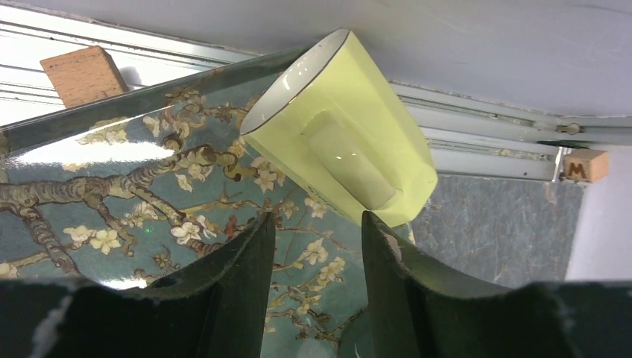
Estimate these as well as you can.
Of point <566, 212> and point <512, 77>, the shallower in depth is point <512, 77>.
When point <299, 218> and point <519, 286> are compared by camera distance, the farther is point <519, 286>.
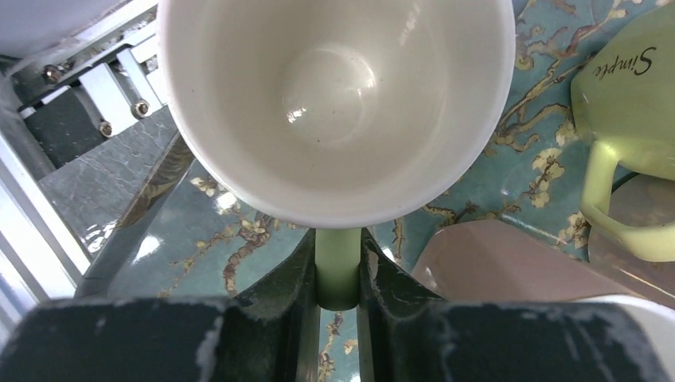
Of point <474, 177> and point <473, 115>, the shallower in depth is point <473, 115>.
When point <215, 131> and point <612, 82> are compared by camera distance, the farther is point <612, 82>.
